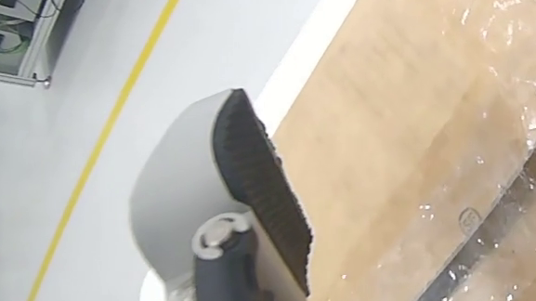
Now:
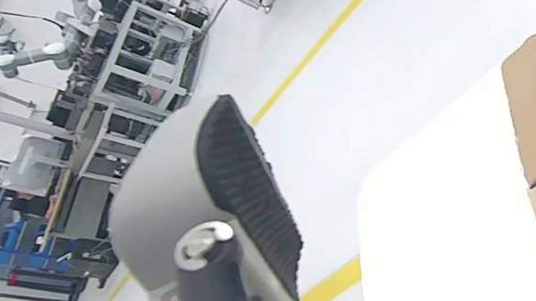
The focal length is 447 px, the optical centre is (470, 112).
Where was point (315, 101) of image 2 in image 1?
[129, 177]
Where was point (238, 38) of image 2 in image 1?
[22, 124]
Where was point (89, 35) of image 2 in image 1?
out of view
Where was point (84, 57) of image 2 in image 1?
out of view
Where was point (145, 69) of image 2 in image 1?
out of view
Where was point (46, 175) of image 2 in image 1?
out of view
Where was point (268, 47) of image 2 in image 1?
[59, 128]
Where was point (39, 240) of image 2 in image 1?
out of view
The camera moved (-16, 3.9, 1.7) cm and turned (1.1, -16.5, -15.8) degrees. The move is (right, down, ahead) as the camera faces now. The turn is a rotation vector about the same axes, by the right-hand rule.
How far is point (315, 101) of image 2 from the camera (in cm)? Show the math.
In image 1: (129, 177)
Lens distortion: too large to triangulate
Estimated depth ≈ 234.2 cm
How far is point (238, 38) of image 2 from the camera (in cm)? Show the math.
In image 1: (22, 124)
Lens distortion: too large to triangulate
Estimated depth ≈ 376.4 cm
